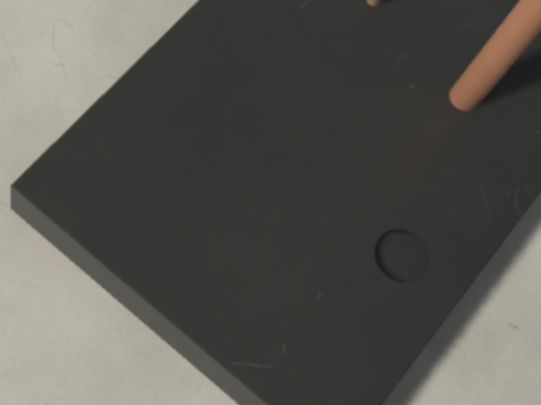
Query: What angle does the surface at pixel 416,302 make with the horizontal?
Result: 0 deg.
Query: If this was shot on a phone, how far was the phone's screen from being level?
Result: 25 deg.
